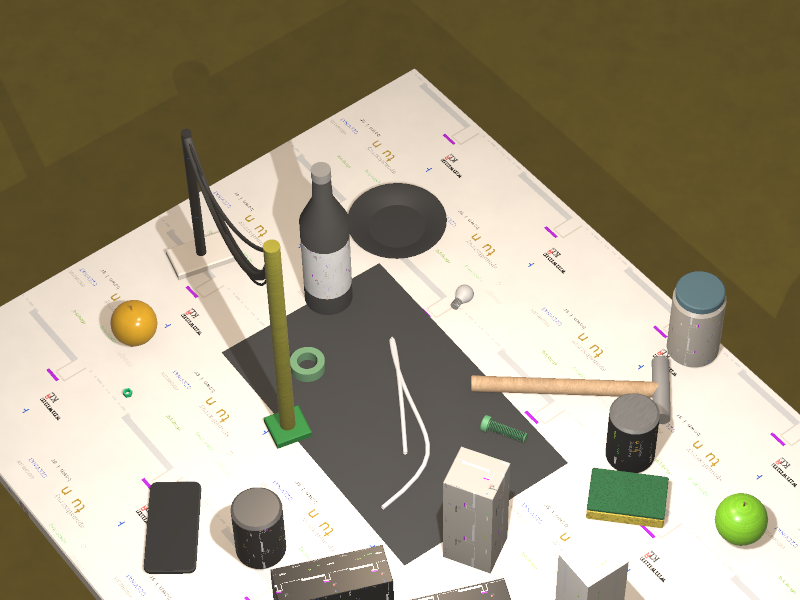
Q: Under 600 centimetres from the camera, the spot at (382, 200)? Reply YES or NO.
A: YES
Q: Depth to the hammer near (587, 386), please. Report lengths in centimeters.
A: 348 centimetres
Q: What's the straight distance from the box near (475, 509) over to the hammer near (587, 386) in centimeters?
A: 38 centimetres
Q: Depth reading at the spot at (458, 501) in centimeters?
A: 319 centimetres
Q: What's the as-the-crow-flies distance from the spot at (456, 465) to the phone near (172, 528) in centimeters?
A: 45 centimetres
Q: dist the spot at (657, 511) to the spot at (382, 200) in centimeters?
A: 74 centimetres
Q: How far do you reckon the spot at (305, 70) is from the spot at (458, 501) in centimeters?
A: 223 centimetres
Q: What depth does the camera see the box near (475, 509) at in centimeters?
A: 319 centimetres
